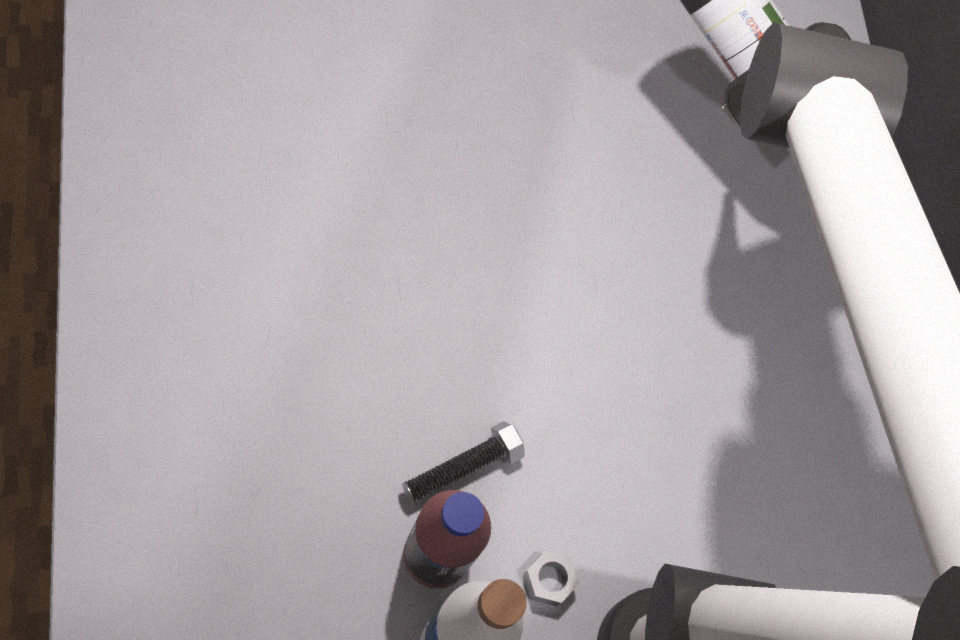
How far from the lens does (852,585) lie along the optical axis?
3.693 feet

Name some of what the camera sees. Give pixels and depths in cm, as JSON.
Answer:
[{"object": "bolt", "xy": [468, 462], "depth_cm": 109.0}, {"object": "nut", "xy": [565, 572], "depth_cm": 107.5}]

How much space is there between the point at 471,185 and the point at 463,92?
10.0cm

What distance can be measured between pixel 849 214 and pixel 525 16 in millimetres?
673

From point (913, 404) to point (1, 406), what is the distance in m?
1.697

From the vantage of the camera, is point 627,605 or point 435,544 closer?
point 435,544

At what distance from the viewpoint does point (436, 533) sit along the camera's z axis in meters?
0.955

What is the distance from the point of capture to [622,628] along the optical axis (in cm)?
104.6

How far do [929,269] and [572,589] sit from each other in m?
0.516

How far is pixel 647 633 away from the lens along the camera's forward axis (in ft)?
3.111

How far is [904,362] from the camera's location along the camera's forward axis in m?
0.600

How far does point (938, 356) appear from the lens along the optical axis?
0.593m

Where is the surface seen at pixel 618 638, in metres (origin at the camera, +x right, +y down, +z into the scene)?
(0.112, 0.256, 1.042)

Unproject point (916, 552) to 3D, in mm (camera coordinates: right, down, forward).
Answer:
(386, 206, 1146)

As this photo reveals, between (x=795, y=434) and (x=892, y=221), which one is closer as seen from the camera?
(x=892, y=221)

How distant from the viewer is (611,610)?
3.498 feet

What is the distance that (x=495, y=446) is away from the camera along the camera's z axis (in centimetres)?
109.7
